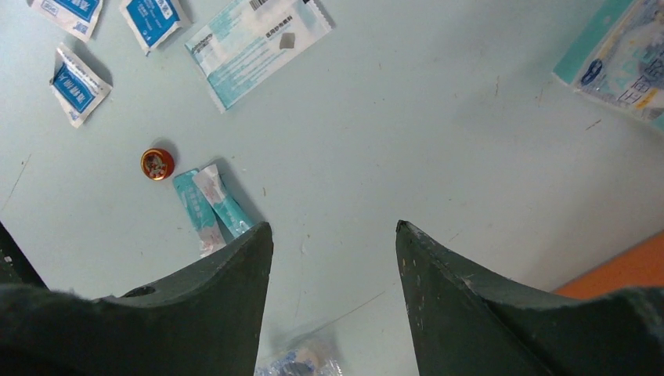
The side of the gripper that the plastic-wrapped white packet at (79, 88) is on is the left.
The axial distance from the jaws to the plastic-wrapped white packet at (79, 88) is six inches.
